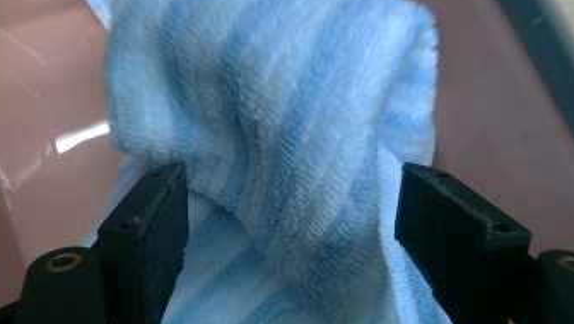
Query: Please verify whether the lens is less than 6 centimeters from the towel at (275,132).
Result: no
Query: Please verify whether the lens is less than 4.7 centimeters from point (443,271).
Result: no
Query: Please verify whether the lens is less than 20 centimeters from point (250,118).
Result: yes
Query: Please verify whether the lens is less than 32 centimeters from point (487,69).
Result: yes
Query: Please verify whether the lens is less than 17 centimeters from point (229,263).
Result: yes
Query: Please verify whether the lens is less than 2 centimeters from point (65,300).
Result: no
